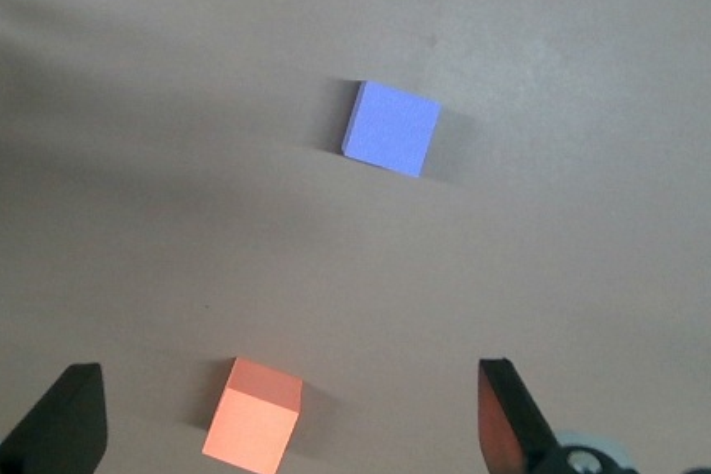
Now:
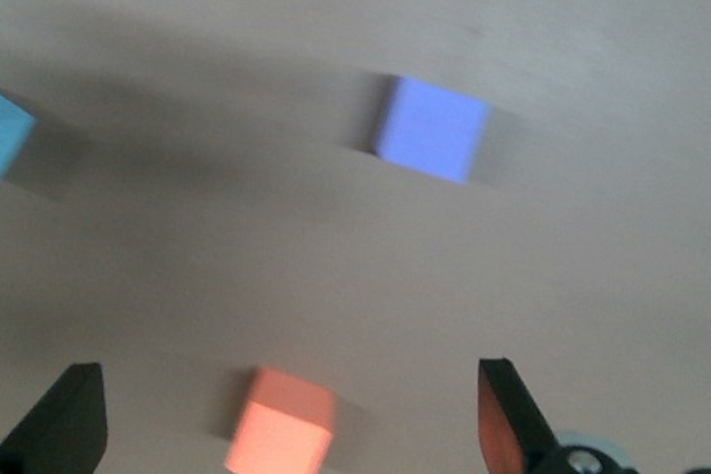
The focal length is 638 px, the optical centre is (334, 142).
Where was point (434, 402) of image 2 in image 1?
[398, 388]
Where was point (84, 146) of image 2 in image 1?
[66, 148]
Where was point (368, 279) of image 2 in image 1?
[335, 271]
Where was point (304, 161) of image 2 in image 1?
[274, 160]
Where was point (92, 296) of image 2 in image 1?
[73, 290]
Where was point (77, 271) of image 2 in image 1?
[59, 267]
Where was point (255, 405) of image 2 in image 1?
[229, 391]
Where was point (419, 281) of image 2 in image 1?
[382, 272]
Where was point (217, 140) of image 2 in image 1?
[193, 141]
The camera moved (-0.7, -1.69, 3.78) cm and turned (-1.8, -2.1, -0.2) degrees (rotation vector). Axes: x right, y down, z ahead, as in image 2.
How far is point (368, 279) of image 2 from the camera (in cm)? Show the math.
Match in image 1: (335, 271)
Lens distortion: small
Corrected for the turn = (335, 271) rotated by (1.8, 2.1, 0.2) degrees = (358, 250)
Parallax in y = 250 - 279 = -29 px
Pixels from centre = 250 - 142 = 108 px
Depth = (focal length × move down - pixels from centre × move ahead) / parallax = (638 × (-1.69) - 108 × 3.78) / (-29) = (-1078.22 - 408.24) / (-29) = -1486.46 / (-29) = 51.3 cm
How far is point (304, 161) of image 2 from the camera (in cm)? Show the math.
Match in image 1: (274, 160)
Lens distortion: small
Corrected for the turn = (274, 160) rotated by (1.8, 2.1, 0.2) degrees = (298, 140)
Parallax in y = 140 - 161 = -21 px
Pixels from centre = 140 - 142 = -2 px
Depth = (focal length × move down - pixels from centre × move ahead) / parallax = (638 × (-1.69) - (-2) × 3.78) / (-21) = (-1078.22 - (-7.56)) / (-21) = -1070.66 / (-21) = 51.0 cm
